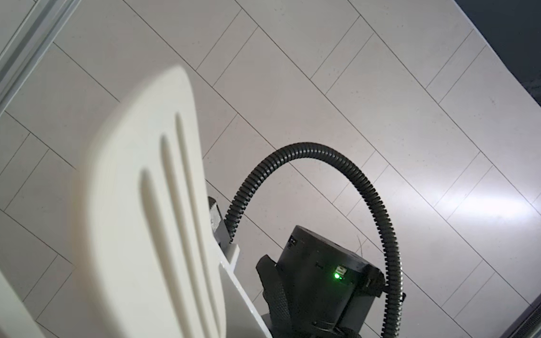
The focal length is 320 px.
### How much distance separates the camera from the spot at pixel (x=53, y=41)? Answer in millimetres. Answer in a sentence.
The depth of the spot at pixel (x=53, y=41) is 482 mm.

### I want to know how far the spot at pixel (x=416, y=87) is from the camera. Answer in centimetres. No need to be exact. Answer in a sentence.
From the lens, the spot at pixel (x=416, y=87) is about 66 cm away.

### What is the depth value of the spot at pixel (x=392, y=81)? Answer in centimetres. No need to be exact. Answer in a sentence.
The spot at pixel (x=392, y=81) is at a depth of 65 cm.

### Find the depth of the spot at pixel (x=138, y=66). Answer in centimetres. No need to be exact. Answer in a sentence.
The z-distance from the camera to the spot at pixel (x=138, y=66) is 52 cm.

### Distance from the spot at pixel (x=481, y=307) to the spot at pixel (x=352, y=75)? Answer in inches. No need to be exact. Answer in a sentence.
Taking depth into account, the spot at pixel (x=352, y=75) and the spot at pixel (x=481, y=307) are 21 in apart.

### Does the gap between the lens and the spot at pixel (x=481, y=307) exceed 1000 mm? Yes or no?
No

